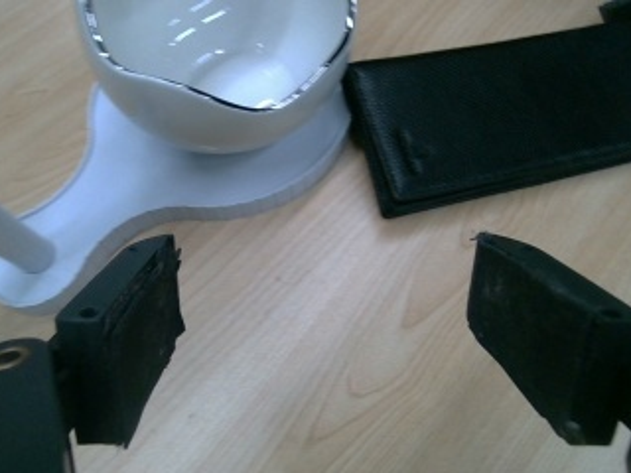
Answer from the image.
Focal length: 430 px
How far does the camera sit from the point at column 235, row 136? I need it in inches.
Roughly 7.6 in.
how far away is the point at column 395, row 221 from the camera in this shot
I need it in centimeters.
Roughly 24.1 cm.
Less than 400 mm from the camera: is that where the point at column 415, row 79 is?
Yes.
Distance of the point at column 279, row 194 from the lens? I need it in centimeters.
Roughly 23.6 cm.
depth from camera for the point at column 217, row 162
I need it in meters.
Roughly 0.241 m.
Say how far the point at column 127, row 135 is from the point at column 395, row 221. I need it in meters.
Roughly 0.167 m.
